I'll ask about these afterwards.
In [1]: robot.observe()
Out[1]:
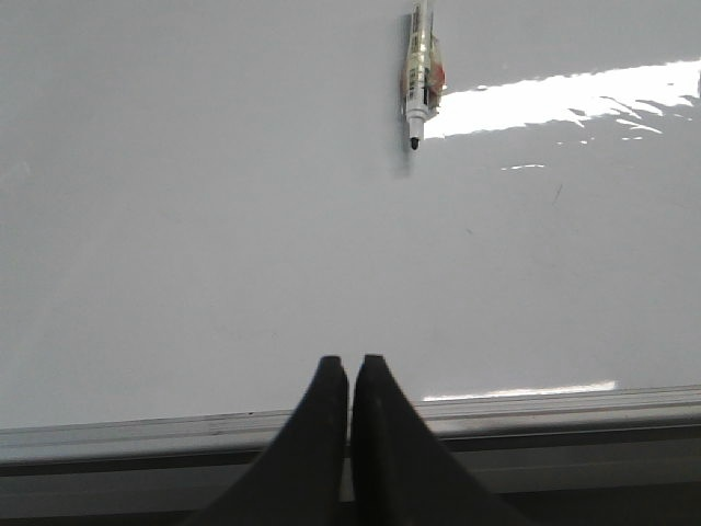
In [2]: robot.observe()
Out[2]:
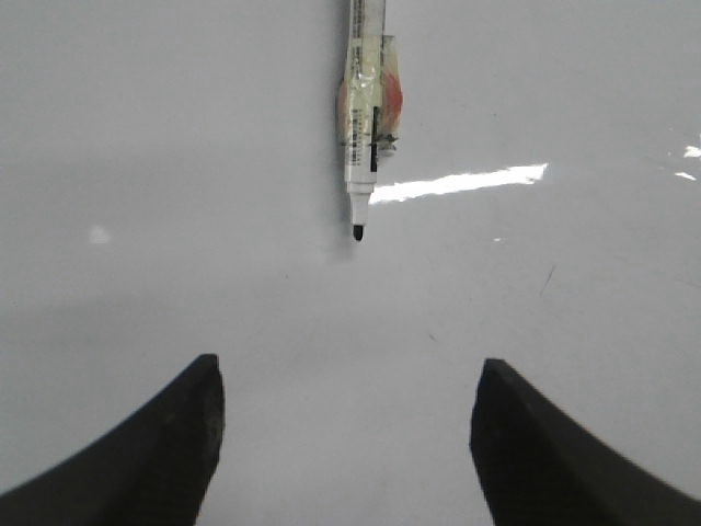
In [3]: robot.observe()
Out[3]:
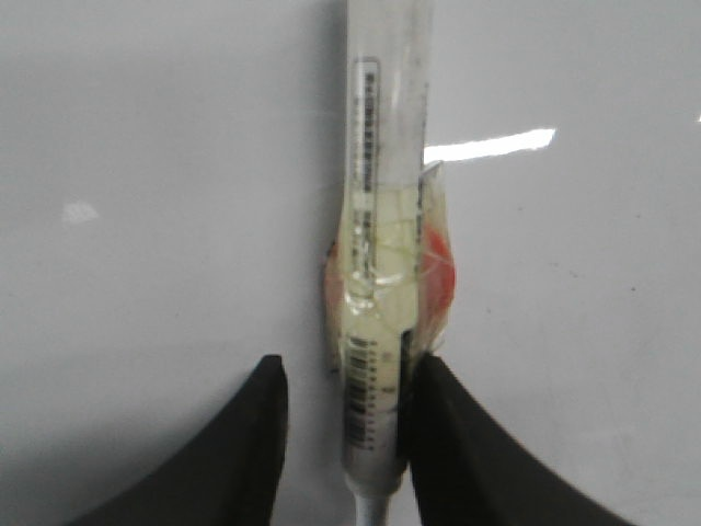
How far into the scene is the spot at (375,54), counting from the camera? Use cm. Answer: Around 9.5 centimetres.
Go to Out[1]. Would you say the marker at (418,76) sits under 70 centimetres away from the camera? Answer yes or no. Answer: Yes.
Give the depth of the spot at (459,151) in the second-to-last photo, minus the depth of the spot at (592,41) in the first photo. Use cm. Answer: -13.5 centimetres.
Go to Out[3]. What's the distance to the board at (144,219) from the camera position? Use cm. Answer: Around 12.4 centimetres.
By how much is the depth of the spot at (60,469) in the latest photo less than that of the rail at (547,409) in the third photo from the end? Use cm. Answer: 17.6 centimetres.
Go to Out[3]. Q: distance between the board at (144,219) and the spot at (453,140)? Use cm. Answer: Around 7.3 centimetres.
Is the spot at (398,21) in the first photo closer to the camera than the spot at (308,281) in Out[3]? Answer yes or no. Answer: No.
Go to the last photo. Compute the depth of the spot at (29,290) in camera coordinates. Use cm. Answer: Around 12.6 centimetres.
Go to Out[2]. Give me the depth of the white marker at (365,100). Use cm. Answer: Around 23.0 centimetres.
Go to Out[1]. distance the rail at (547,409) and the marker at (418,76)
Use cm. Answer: Around 22.2 centimetres.
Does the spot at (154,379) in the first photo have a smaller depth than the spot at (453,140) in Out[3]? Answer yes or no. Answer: No.
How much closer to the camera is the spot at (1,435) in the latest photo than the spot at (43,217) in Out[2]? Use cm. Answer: 12.0 centimetres.
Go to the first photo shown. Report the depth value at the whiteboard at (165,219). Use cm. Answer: Around 36.2 centimetres.
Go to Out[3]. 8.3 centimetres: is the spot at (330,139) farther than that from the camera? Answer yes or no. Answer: Yes.
